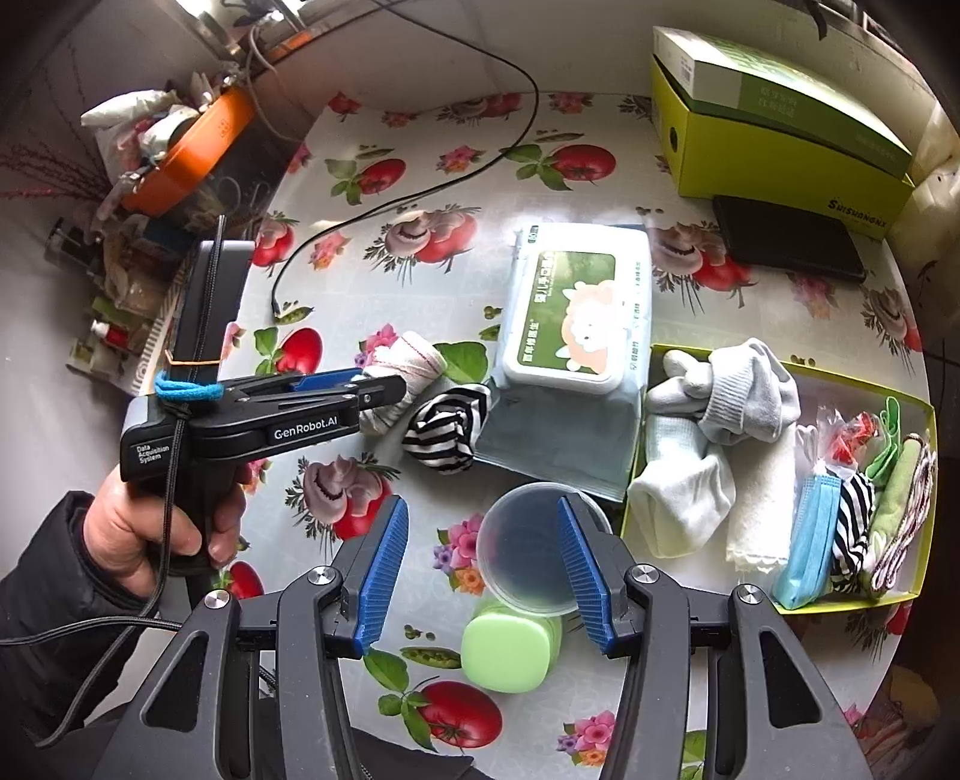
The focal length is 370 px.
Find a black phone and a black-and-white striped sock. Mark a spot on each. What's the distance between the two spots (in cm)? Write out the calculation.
Black phone: pixel (761, 234), depth ≈ 22.3 cm
Black-and-white striped sock: pixel (441, 437), depth ≈ 24.4 cm
Difference in the image plane ≈ 31.9 cm
Depth difference = 24.4 − 22.3 = 2.1 cm
Straight-line distance = √(difference in the image plane² + depth difference²) = √(31.9² + 2.1²) = 32.0 cm
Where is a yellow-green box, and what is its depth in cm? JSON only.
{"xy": [714, 155], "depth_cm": 20.7}
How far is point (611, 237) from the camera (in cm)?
20.7
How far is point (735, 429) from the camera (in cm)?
16.7
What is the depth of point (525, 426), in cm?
21.0
